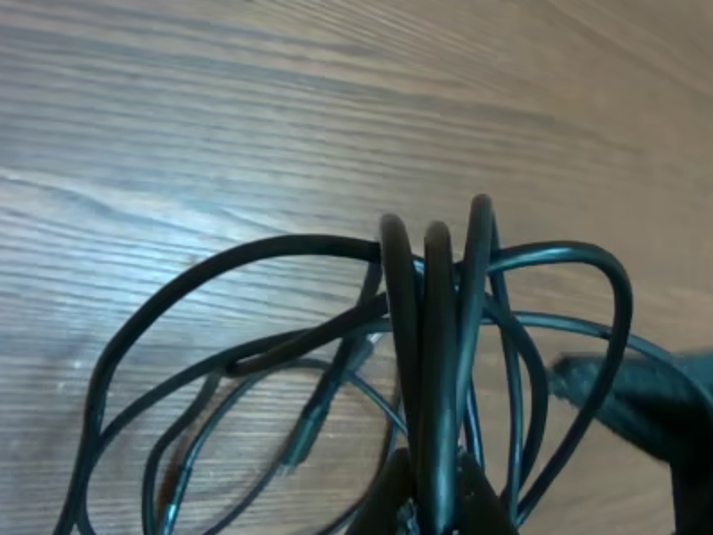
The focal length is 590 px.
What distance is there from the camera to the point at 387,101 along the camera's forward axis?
37.3 centimetres

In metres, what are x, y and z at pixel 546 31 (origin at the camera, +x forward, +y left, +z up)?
(0.446, -0.151, 0.187)

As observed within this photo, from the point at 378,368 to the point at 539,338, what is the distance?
0.13 meters

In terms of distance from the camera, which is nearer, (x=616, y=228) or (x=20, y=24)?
(x=20, y=24)

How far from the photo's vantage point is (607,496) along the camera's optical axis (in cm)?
40.3

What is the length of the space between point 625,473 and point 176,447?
1.050 feet

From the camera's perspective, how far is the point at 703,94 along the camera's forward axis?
1.738 feet

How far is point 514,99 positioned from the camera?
420mm

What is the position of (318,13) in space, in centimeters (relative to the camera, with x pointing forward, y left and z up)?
(36.1, 2.2, 15.4)

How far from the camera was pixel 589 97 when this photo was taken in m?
0.46

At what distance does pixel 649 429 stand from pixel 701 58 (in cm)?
49.9

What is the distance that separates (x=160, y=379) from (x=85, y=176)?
0.10 m

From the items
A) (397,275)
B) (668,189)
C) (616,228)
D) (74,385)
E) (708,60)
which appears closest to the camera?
(397,275)

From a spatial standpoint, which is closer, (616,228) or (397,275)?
(397,275)

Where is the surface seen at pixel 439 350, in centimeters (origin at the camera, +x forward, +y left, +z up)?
(8.0, -1.2, -1.2)

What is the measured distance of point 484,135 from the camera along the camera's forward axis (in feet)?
1.32

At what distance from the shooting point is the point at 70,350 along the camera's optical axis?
0.924 feet

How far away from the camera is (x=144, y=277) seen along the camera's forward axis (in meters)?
0.30

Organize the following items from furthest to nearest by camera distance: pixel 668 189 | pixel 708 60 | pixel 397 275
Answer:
pixel 708 60 → pixel 668 189 → pixel 397 275

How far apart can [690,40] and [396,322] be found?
0.60 metres

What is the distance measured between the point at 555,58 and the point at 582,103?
42mm

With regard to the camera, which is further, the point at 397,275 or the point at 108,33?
the point at 108,33

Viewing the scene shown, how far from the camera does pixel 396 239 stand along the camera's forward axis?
0.318 feet
